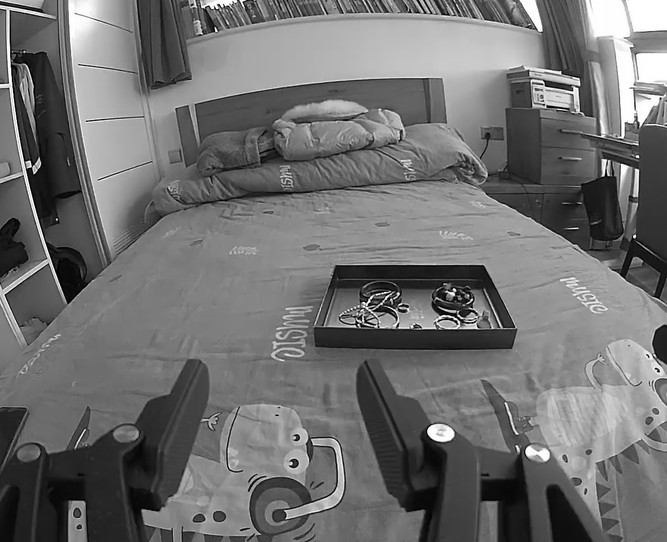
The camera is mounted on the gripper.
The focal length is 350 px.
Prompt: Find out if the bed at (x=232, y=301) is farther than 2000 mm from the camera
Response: no

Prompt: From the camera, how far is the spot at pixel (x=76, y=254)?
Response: about 1342 mm

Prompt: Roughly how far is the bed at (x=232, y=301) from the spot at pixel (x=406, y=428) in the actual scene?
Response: about 603 mm

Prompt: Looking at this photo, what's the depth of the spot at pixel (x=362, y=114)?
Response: about 1619 mm

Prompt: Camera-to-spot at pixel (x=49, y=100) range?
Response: about 967 mm

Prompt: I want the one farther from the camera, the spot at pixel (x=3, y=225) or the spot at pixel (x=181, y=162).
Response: the spot at pixel (x=181, y=162)

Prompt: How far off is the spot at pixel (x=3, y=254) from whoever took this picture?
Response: about 839 mm

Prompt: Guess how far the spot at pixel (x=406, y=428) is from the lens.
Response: about 81 mm

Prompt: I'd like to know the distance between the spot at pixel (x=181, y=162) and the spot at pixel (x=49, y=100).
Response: about 1002 mm

